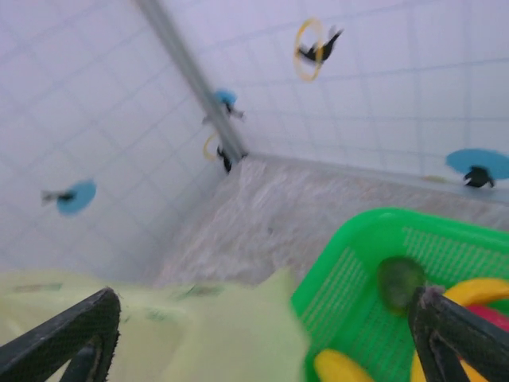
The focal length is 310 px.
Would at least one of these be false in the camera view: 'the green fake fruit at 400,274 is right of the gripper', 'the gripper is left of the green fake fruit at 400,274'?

No

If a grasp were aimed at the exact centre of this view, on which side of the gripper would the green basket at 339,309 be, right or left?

Right

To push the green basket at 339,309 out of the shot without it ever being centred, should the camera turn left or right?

Left

